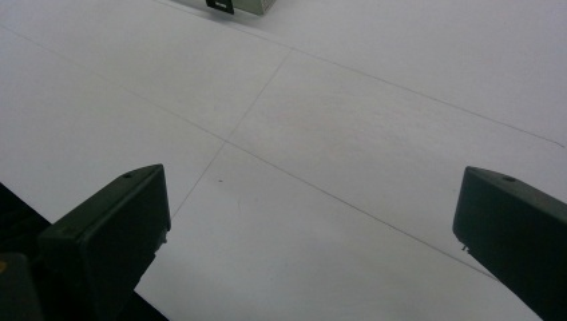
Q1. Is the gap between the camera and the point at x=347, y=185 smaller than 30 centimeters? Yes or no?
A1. Yes

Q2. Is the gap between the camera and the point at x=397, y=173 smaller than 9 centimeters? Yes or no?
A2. No

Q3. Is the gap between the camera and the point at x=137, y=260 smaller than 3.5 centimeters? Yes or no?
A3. No

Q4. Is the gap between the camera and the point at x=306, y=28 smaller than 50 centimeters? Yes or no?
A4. Yes

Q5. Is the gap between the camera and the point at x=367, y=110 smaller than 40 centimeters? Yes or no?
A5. Yes

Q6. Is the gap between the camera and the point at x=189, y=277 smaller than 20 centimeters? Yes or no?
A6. Yes

